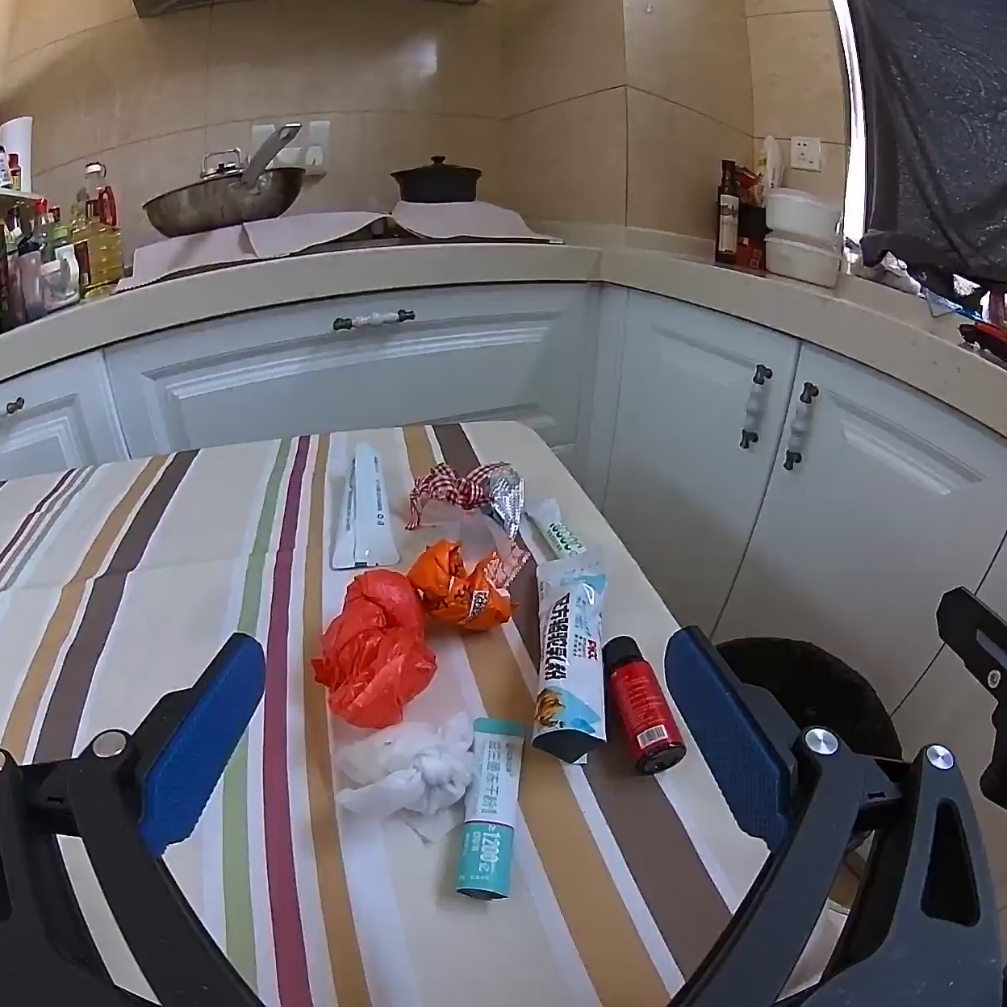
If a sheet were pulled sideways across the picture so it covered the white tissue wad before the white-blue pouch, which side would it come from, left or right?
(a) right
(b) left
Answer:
b
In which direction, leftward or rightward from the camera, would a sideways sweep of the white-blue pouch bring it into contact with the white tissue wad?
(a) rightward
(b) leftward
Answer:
b
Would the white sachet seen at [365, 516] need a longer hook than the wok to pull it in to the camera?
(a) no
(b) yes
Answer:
a
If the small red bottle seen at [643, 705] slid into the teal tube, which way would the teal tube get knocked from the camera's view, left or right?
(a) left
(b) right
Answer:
a
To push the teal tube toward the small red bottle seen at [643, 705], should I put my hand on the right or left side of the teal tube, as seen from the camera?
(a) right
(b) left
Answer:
b
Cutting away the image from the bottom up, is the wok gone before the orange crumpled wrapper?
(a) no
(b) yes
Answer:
a
